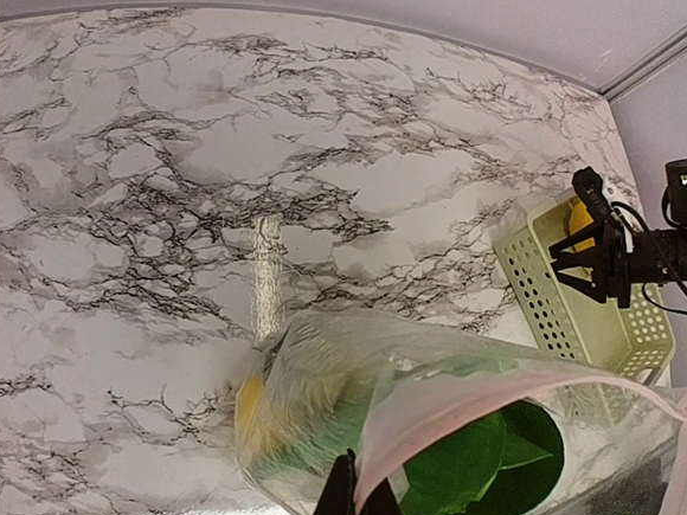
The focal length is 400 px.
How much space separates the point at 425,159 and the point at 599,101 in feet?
1.674

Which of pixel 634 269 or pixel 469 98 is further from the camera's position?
pixel 469 98

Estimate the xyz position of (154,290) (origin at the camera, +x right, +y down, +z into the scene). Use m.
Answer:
(-0.180, 0.031, 0.353)

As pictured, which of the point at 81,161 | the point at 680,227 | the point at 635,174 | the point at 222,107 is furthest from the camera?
the point at 635,174

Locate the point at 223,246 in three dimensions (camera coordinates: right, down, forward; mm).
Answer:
(-118, -11, 383)

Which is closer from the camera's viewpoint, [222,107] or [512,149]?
[222,107]

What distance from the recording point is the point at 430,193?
470 mm

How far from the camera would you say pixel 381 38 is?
1.698 ft

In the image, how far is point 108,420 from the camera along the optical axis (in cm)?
30.9

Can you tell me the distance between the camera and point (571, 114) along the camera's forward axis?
2.023ft

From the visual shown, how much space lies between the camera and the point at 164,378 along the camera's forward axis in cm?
33.5

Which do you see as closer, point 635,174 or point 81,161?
point 81,161

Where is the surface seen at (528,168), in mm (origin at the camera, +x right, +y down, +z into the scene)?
(272, -132, 536)

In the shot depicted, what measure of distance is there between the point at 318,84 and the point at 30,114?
35.7cm

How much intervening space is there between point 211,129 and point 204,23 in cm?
17.4

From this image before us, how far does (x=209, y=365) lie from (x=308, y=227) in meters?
0.171

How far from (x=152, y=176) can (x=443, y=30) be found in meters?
0.491

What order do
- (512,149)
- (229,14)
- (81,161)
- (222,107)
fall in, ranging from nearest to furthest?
1. (81,161)
2. (222,107)
3. (229,14)
4. (512,149)

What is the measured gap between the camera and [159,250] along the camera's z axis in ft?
1.192

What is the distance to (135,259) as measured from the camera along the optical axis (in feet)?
1.161

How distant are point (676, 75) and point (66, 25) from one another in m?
1.035

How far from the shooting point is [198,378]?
0.345 m

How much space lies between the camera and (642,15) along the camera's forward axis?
0.475m
